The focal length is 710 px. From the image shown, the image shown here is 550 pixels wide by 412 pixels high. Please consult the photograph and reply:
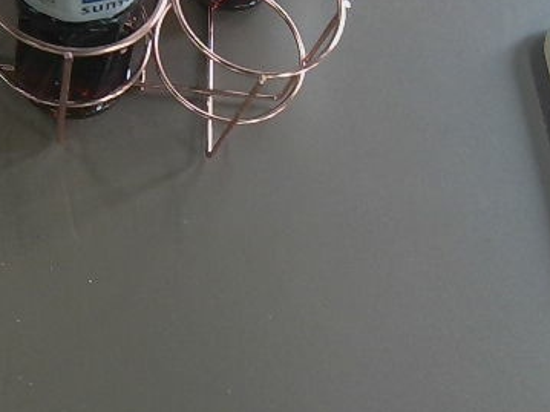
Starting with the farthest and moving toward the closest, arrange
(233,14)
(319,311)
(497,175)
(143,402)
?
(497,175), (233,14), (319,311), (143,402)

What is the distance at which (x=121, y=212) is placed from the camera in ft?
1.332

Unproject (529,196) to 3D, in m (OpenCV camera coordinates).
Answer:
(0.175, -0.006, 0.500)

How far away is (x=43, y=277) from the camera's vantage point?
0.383 meters

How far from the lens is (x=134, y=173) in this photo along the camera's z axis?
1.358 feet

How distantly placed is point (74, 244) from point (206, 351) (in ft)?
0.311

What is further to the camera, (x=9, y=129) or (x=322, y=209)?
(x=322, y=209)

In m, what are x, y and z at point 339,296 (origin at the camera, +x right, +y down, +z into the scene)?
(0.039, 0.055, 0.435)

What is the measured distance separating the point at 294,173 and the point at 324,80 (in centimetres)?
7.1

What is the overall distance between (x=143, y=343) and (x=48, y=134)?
13.1cm

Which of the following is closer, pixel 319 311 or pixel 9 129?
pixel 9 129

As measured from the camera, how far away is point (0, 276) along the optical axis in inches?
14.78

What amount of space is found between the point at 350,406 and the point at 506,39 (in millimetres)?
294

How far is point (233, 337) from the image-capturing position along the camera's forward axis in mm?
408

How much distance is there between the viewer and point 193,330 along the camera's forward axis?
0.401m

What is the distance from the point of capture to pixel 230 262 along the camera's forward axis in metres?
0.419

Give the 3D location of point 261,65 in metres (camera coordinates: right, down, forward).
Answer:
(-0.009, -0.091, 0.460)

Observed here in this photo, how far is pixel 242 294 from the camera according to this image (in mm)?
416

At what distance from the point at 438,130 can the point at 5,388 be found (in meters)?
0.316

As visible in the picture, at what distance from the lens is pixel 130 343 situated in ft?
1.275

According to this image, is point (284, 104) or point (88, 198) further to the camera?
point (284, 104)

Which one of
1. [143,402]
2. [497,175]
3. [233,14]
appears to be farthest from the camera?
[497,175]

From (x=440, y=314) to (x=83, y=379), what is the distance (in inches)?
8.69
